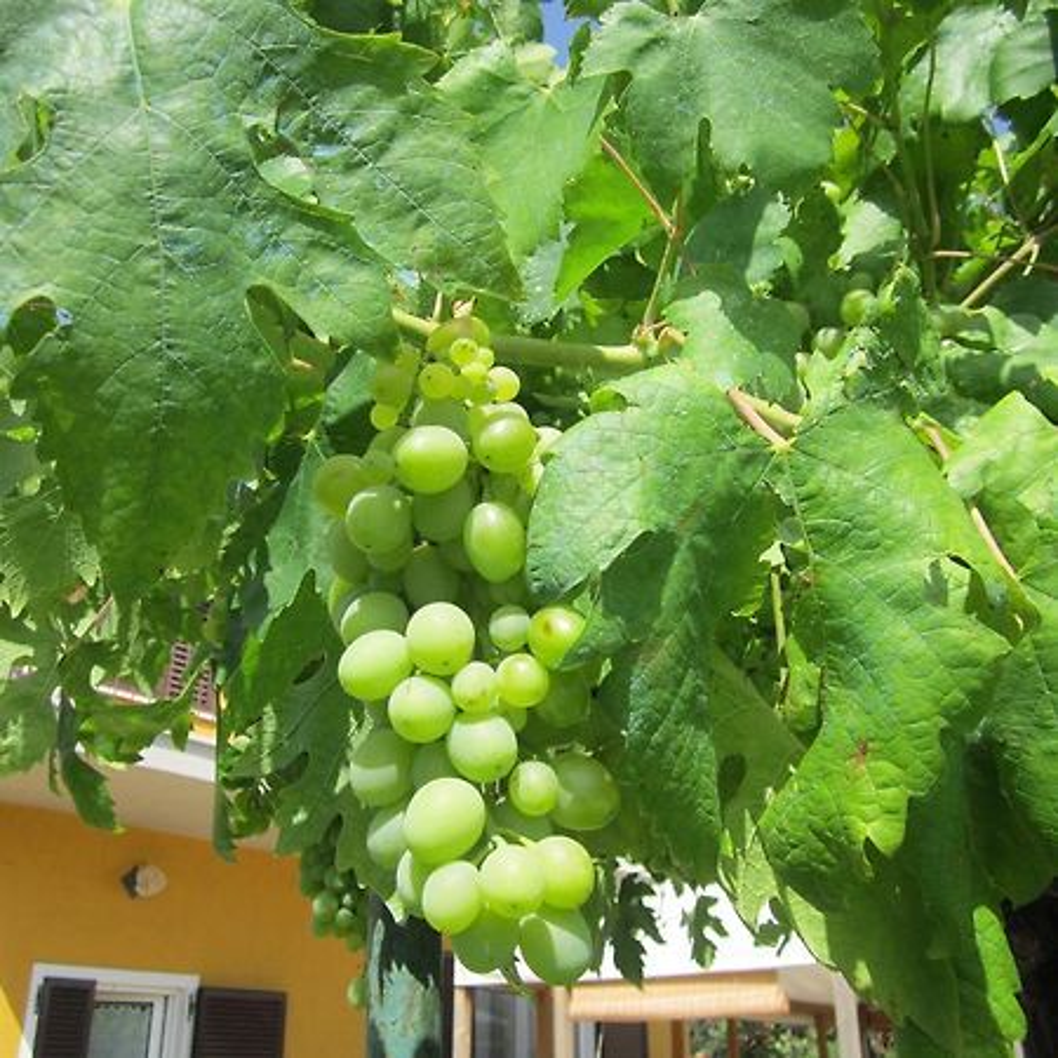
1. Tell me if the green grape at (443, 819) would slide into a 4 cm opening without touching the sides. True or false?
True.
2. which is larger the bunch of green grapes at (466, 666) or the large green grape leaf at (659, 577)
bunch of green grapes
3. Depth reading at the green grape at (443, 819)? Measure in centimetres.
50.7
